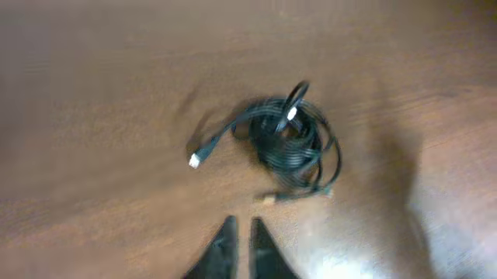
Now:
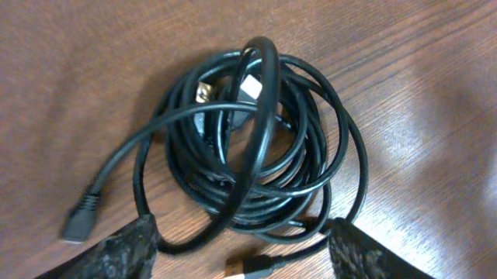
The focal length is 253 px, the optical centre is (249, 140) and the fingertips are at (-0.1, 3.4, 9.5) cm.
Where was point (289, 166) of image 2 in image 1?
[305, 142]
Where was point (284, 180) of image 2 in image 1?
[303, 146]
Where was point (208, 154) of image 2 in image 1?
[268, 130]
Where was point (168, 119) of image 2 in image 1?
[254, 112]
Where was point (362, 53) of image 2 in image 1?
[341, 113]
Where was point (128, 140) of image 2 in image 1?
[233, 120]
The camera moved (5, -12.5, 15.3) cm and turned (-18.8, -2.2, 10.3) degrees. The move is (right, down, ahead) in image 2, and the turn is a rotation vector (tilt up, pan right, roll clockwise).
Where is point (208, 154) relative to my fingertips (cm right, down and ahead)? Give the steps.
Match in image 1: (268, 130)
Lens distortion: small
Corrected for the turn = (268, 130) rotated by (18.8, 2.2, -10.3) degrees = (269, 38)
Shift in y = 38 - 154 = -116 px
Pixels from centre = 38 - 140 = -102 px
Depth = (focal length * move down - pixels from centre * move ahead) / shift = (253 * (-12.5) - (-102) * 15.3) / (-116) = (-3162.5 - (-1560.6)) / (-116) = -1601.9 / (-116) = 13.8 cm
Right of the camera = (x - centre x) * depth / focal length = (208 - 249) * 13.8 / 253 = -2.2 cm
Down from the camera = (y - centre y) * depth / focal length = (154 - 140) * 13.8 / 253 = 0.8 cm
From the fingertips = (right, down, depth) - fingertips = (-2.2, 0.8, 13.8) - (-0.1, 3.4, 9.5) = (-2.1, -2.6, 4.3) cm
Between the fingers? no
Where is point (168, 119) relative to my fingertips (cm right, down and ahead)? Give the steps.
Match in image 1: (254, 112)
Lens distortion: small
Corrected for the turn = (254, 112) rotated by (18.8, 2.2, -10.3) degrees = (251, 20)
Shift in y = 20 - 119 = -99 px
Pixels from centre = 20 - 140 = -120 px
Depth = (focal length * move down - pixels from centre * move ahead) / shift = (253 * (-12.5) - (-120) * 15.3) / (-99) = (-3162.5 - (-1836)) / (-99) = -1326.5 / (-99) = 13.4 cm
Right of the camera = (x - centre x) * depth / focal length = (168 - 249) * 13.4 / 253 = -4.3 cm
Down from the camera = (y - centre y) * depth / focal length = (119 - 140) * 13.4 / 253 = -1.1 cm
From the fingertips = (right, down, depth) - fingertips = (-4.3, -1.1, 13.4) - (-0.1, 3.4, 9.5) = (-4.2, -4.5, 3.9) cm
Between the fingers? no
